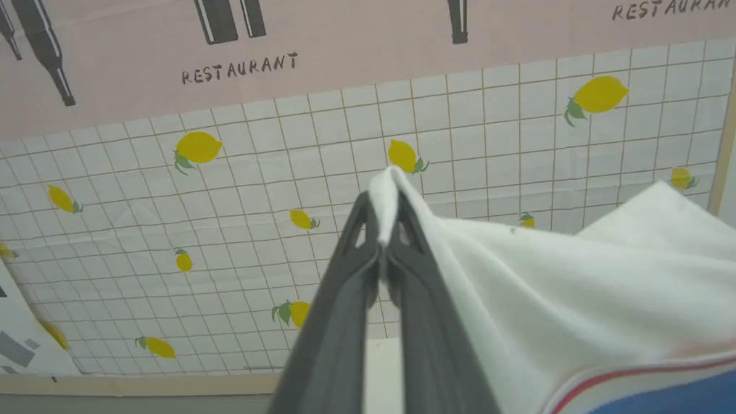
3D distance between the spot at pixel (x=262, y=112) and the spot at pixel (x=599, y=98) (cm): 48.1
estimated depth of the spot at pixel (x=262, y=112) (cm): 50.7
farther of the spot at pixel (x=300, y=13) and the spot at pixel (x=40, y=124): spot at pixel (x=40, y=124)
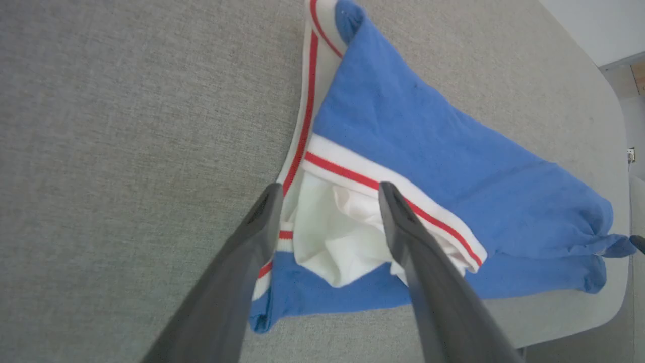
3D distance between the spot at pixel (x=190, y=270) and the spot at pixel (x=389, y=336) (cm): 15.4
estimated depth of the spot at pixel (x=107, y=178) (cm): 11.1
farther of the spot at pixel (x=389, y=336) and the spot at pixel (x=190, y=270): spot at pixel (x=389, y=336)
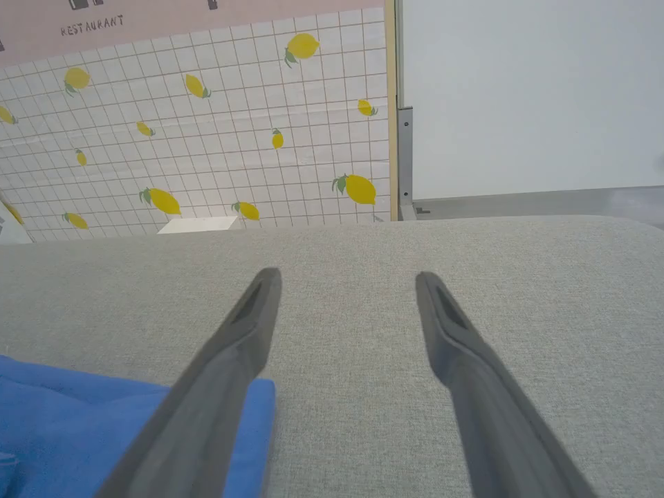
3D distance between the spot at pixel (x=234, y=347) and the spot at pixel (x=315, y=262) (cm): 30.3
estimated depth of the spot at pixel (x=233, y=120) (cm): 88.1
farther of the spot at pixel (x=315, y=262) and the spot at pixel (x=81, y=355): spot at pixel (x=315, y=262)
